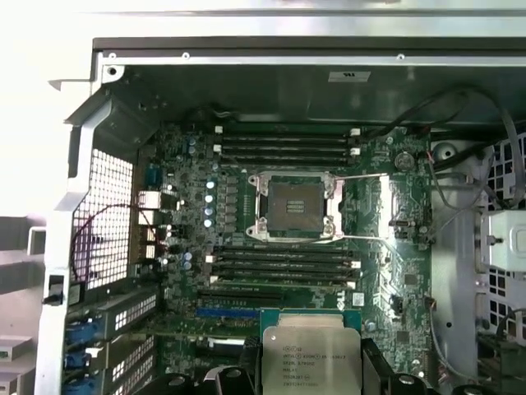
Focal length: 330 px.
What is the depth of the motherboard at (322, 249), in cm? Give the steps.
True size ≈ 27.5 cm
Endpoints: (166, 250), (429, 249)
Apparent size = √((429 - 166)² + (250 - 249)²) = 263 px
Depth = focal length × true size / apparent size = 330 × 27.5 / 263 = 34.5 cm
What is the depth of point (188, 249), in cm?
34.9
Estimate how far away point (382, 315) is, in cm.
33.4
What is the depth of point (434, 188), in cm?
35.2
